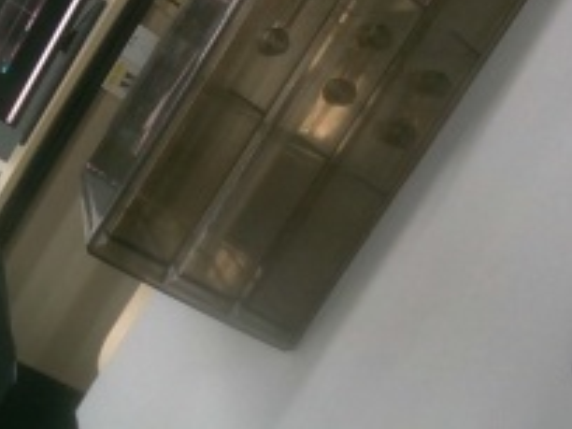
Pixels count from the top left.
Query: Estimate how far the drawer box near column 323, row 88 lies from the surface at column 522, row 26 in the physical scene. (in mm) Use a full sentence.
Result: A string stretched from the surface at column 522, row 26 to the drawer box near column 323, row 88 would measure 89 millimetres.
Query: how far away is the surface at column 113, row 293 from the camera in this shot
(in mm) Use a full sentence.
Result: The surface at column 113, row 293 is at a depth of 1523 millimetres.
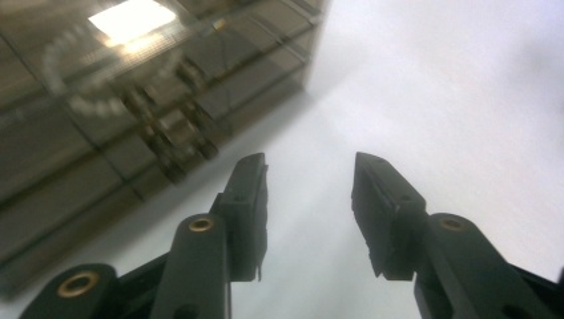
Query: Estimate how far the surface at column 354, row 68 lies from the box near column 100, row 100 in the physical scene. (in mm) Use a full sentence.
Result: A string stretched from the box near column 100, row 100 to the surface at column 354, row 68 would measure 219 millimetres.
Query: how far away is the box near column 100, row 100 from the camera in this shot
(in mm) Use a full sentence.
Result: The box near column 100, row 100 is at a depth of 109 millimetres.
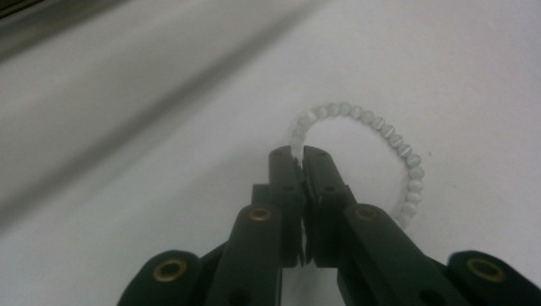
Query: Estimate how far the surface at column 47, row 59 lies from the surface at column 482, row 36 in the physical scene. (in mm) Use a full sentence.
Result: A string stretched from the surface at column 482, row 36 to the surface at column 47, row 59 would measure 234 millimetres.
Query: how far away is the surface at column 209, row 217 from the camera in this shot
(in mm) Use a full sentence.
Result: The surface at column 209, row 217 is at a depth of 112 millimetres.
